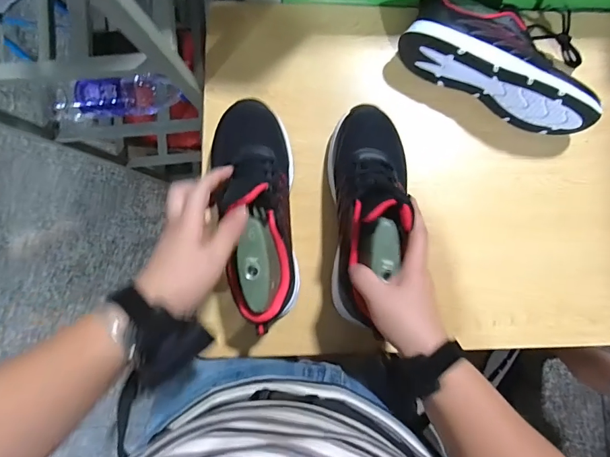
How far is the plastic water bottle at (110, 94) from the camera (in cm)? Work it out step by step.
Edge pixels: (54, 102), (181, 91)
Actual size ~ 20.3 cm
Size in pixels = sqrt((181 - 54)**2 + (102 - 91)**2) = 127 px
Focal length ~ 400 px
Depth = focal length * actual size / size in pixels = 400 * 20.3 / 127 = 63.9 cm
